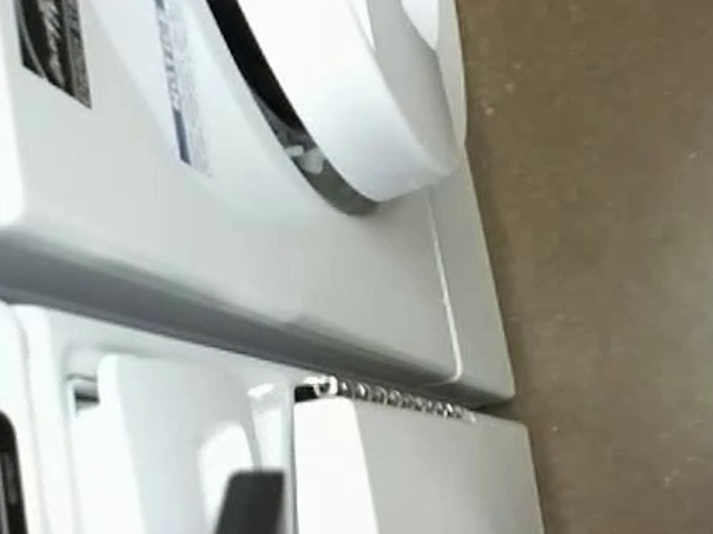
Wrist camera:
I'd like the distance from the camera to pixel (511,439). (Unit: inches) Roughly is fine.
42in
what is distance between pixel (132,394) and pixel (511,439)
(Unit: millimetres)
804mm
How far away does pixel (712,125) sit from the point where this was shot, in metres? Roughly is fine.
1.18m
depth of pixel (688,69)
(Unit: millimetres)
1191mm
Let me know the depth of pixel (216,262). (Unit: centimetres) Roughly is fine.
42cm
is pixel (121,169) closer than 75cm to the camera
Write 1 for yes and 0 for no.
1
